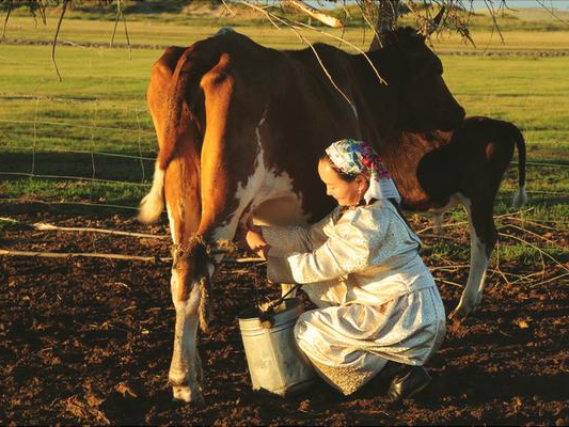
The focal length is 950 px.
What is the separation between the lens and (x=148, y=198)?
4.86m

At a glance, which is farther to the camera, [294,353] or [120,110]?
[120,110]

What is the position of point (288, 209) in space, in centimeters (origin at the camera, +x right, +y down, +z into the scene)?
(2, -2, 531)

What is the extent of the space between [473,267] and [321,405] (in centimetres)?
242

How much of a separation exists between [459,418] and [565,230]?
517 centimetres

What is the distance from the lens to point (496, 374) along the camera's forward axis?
17.7ft

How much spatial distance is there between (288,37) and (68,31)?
12025 mm

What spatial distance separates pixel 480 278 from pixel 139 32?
160 feet

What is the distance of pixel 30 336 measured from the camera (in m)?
6.04

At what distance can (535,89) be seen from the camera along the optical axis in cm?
2863

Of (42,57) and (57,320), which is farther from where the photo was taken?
(42,57)

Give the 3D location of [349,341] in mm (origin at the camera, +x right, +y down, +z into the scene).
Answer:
(325, 637, 4744)

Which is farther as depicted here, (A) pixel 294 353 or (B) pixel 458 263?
(B) pixel 458 263

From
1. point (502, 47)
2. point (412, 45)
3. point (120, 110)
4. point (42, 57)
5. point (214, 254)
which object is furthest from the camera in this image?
point (502, 47)

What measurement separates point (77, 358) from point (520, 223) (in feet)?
17.3

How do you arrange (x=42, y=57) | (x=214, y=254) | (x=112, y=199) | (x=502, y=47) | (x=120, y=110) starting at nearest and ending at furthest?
(x=214, y=254), (x=112, y=199), (x=120, y=110), (x=42, y=57), (x=502, y=47)

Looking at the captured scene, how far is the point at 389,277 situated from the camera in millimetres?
4797

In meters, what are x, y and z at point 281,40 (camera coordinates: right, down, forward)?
(-0.17, -9.30, 50.97)

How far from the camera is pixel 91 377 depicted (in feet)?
17.4

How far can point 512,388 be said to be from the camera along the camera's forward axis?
5159mm

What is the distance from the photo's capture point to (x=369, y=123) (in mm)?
6410

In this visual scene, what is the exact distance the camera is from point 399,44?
7056 millimetres

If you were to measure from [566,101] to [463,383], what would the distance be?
20.8 metres
